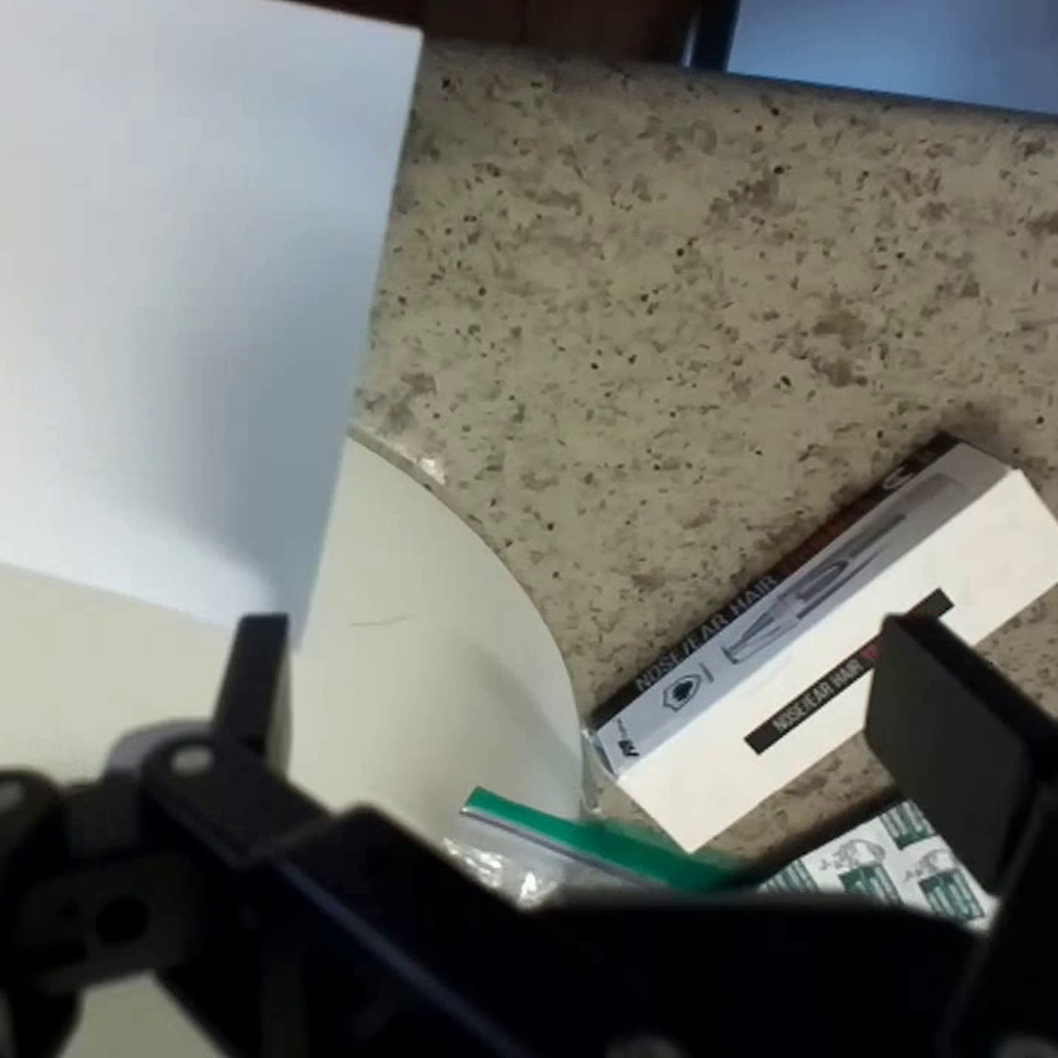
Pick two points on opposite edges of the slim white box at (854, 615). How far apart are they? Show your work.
Physical span ~ 18.3 cm
Edge pixels: (597, 805), (1031, 485)
Apparent span = sqrt((1031 - 597)**2 + (805 - 485)**2) = 539 px
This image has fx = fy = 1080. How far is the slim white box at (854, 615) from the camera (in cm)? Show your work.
Depth = focal length * physical span / apparent span = 1080 * 18.3 / 539 = 36.7 cm
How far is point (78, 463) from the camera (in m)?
0.170
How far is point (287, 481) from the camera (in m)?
0.163
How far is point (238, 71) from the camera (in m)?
0.151
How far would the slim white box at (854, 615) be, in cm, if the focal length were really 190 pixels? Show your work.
Depth = focal length * physical span / apparent span = 190 * 18.3 / 539 = 6.5 cm
